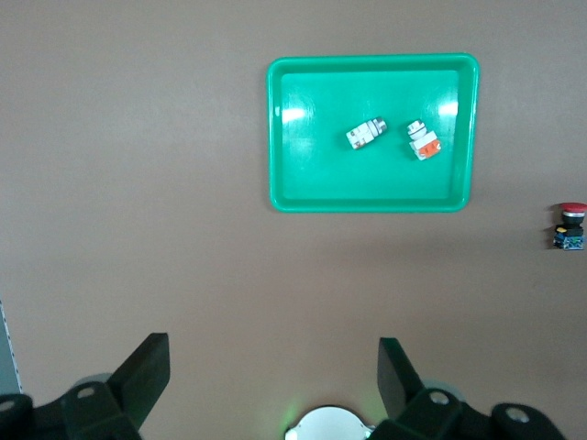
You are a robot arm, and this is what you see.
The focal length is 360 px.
Operator: The surface at (203, 352) is how far from the camera, in centimeters? Round it. Answer in JSON.
Robot: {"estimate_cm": 71}
Operator: Which is the far one, the surface at (380, 373) or the surface at (438, 351)? Answer in JSON.
Robot: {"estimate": "surface at (438, 351)"}
Operator: Tell me if the surface at (187, 333) is beyond 140 cm from the camera. Answer in JSON.
Robot: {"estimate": false}
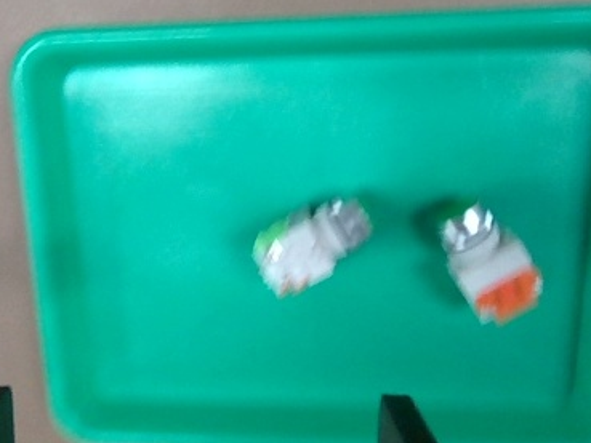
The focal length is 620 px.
Operator: The surface at (191, 426) is how far from the camera, in centimeters? Round it. Answer in JSON.
Robot: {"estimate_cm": 39}
Operator: Tell me if the surface at (452, 275) is beyond 20 cm from the camera. Answer in JSON.
Robot: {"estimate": true}
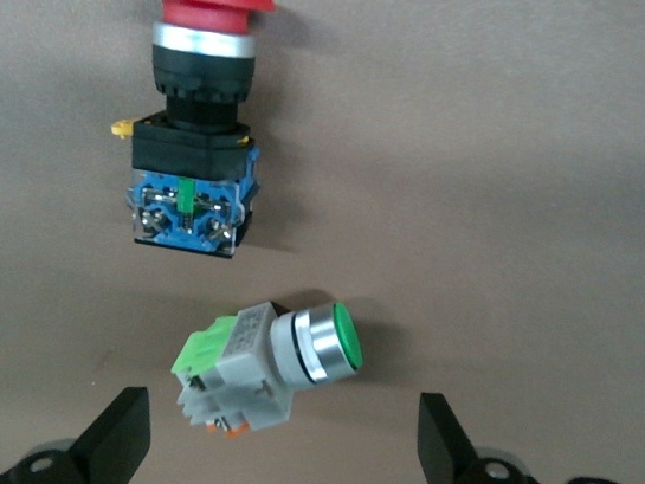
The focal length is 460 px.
Operator: The surface at (101, 296) is how far from the camera, in centimeters? Round it. Answer in JSON.
Robot: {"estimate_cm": 18}
Operator: Tell me if the surface at (485, 28) is beyond 6 cm from the camera. Answer in JSON.
Robot: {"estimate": true}
